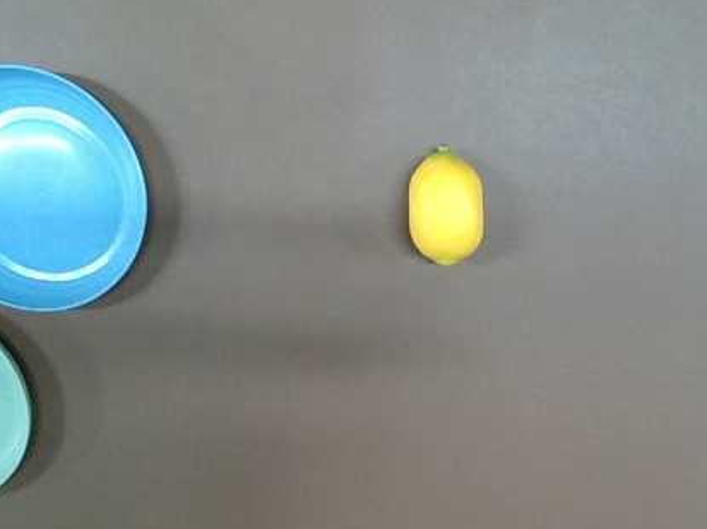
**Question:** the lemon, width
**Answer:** About 5.5cm

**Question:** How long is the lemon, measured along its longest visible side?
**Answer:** About 9.1cm

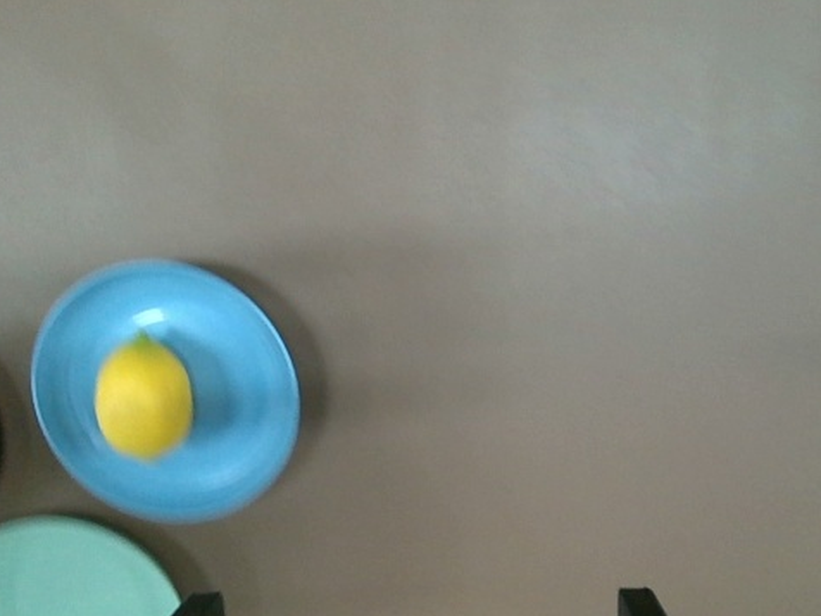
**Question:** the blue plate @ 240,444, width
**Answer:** About 19.7cm

